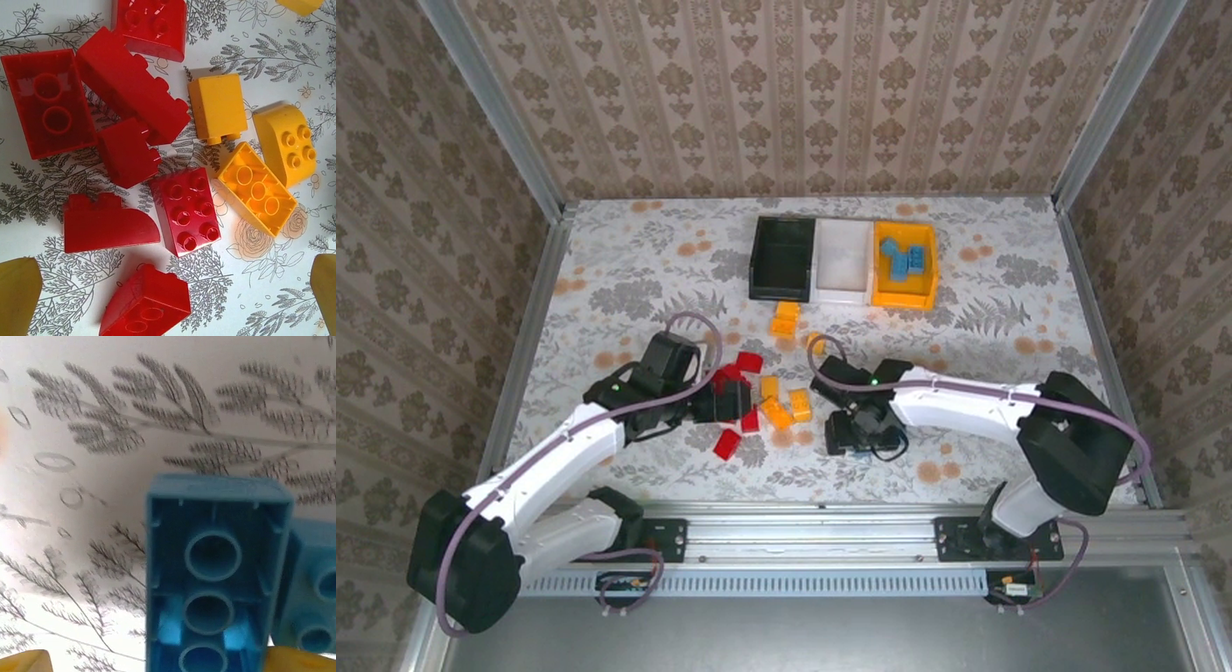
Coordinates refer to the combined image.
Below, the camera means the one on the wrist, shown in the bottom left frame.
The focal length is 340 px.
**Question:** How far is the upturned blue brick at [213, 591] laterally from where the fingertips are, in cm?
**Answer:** 1.4 centimetres to the right, roughly.

